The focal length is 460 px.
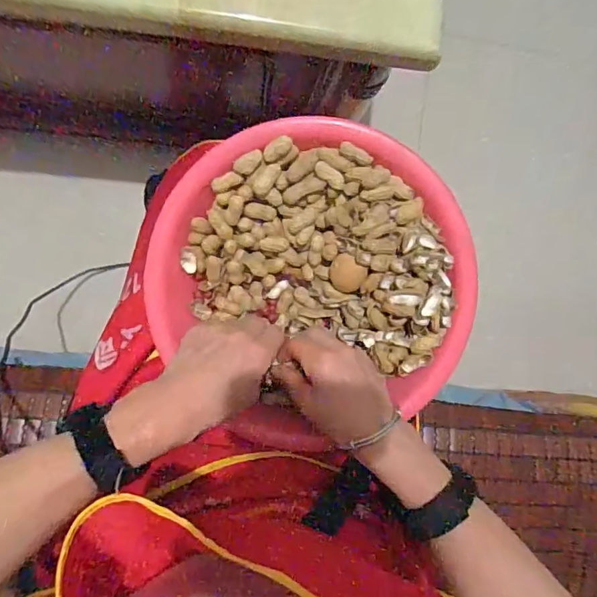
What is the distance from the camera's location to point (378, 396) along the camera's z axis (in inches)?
14.36

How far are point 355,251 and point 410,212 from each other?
54 millimetres

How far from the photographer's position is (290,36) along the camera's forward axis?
1.502 feet

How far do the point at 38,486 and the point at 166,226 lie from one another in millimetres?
204

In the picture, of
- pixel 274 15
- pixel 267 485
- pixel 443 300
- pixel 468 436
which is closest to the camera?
pixel 267 485

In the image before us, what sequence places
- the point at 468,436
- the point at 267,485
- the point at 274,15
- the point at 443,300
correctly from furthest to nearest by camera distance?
the point at 468,436, the point at 274,15, the point at 443,300, the point at 267,485

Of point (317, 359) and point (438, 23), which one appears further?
point (438, 23)

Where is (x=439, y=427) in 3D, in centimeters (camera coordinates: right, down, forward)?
(17.7, 16.2, 57.1)

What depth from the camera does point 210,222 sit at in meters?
0.387

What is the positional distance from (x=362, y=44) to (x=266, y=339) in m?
0.313

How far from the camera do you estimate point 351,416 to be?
356mm

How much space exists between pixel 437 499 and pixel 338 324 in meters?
0.173

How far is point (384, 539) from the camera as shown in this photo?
31.4 cm

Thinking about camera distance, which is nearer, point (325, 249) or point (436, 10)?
point (325, 249)

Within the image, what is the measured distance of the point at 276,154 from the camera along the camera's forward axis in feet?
1.191

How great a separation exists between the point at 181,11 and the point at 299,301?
0.947 feet

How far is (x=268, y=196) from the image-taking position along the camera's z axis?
386 mm

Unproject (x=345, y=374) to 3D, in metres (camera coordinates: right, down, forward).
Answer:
(0.037, 0.059, 0.359)

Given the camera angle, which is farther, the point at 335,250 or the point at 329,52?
the point at 329,52

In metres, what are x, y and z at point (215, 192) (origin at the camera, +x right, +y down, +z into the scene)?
(-0.067, -0.086, 0.377)

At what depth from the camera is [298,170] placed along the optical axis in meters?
0.379

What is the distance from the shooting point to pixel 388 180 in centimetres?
37.1

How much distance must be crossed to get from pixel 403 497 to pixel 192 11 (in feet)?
1.492
